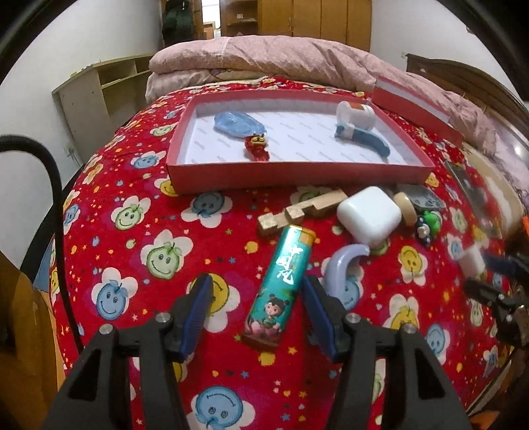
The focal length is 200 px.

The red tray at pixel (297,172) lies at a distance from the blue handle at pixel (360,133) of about 5.3 in.
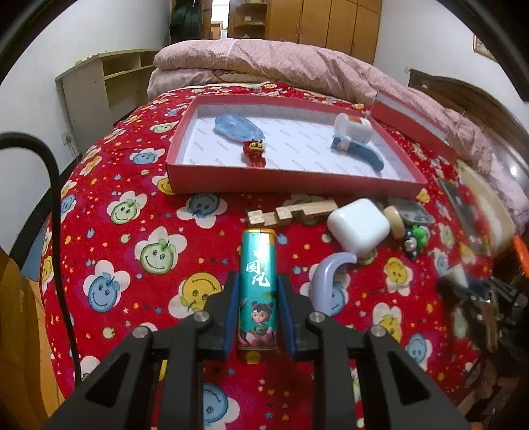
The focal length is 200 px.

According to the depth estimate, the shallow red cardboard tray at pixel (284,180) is 6.3 in from the camera.
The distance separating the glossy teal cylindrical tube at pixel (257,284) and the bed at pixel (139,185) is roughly 5.7 in.
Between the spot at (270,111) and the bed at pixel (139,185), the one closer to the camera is the bed at pixel (139,185).
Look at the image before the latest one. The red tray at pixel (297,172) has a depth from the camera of 6.0 in.
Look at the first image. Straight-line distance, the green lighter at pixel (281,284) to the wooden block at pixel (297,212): 2.2 in.
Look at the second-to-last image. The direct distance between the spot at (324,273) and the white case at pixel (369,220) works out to 2.0 in.
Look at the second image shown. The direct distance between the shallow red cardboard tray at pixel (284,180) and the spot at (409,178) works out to 7.3 in.
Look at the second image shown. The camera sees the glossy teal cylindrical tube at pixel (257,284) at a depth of 4.3 in.
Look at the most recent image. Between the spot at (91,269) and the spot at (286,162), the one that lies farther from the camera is the spot at (286,162).
